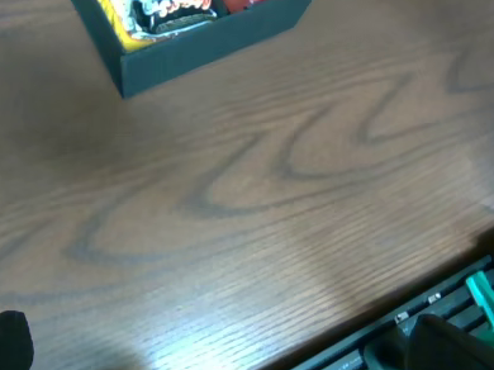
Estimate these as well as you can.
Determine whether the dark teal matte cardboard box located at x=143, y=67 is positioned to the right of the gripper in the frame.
nope

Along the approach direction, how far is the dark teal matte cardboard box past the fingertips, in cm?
29.3

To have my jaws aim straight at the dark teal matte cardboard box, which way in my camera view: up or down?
up

